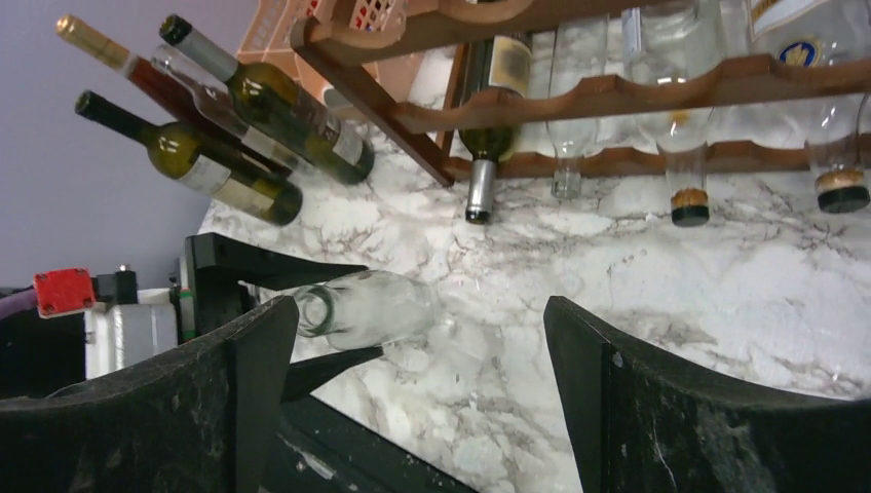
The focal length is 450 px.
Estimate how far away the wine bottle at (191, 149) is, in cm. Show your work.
Real span ≈ 6.8 cm
Edges: (176, 180), (200, 131)
Span in pixels = √((200 − 176)² + (180 − 131)²) = 55 px
Distance from the camera = focal length × real span / span in pixels = 450 × 6.8 / 55 = 55.6 cm
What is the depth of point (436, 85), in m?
0.632
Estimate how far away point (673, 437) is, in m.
0.069
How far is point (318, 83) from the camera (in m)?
0.709
